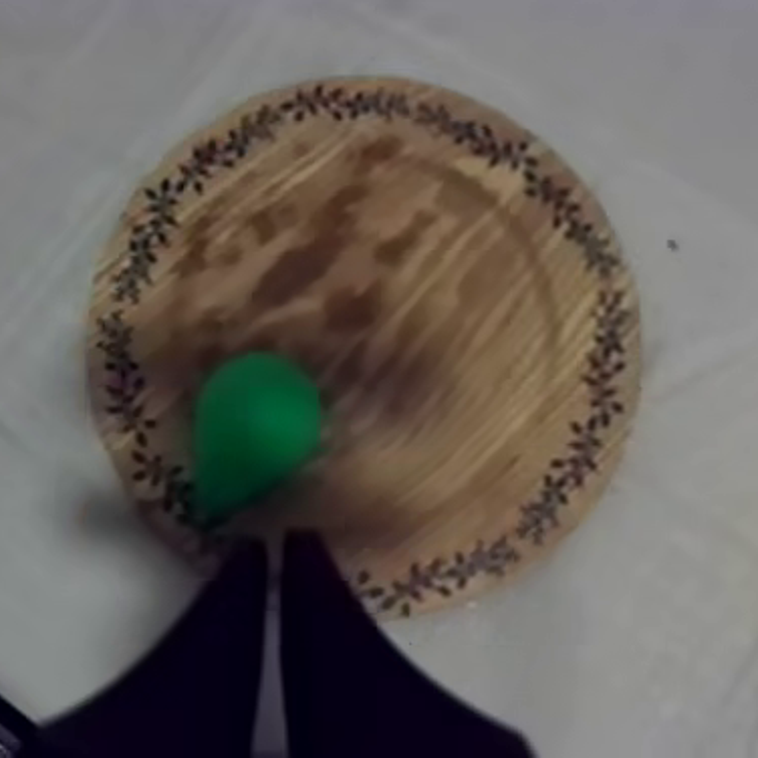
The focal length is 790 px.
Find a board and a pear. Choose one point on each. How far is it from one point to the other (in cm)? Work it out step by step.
Board: at (450, 263), depth ≈ 42.8 cm
Pear: at (253, 428), depth ≈ 36.6 cm
Difference across the image ≈ 13.7 cm
Depth difference = 42.8 − 36.6 = 6.2 cm
Distance = √(difference across the image² + depth difference²) = √(13.7² + 6.2²) = 15.0 cm
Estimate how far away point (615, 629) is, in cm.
39.4
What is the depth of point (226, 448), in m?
0.370
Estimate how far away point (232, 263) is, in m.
0.433
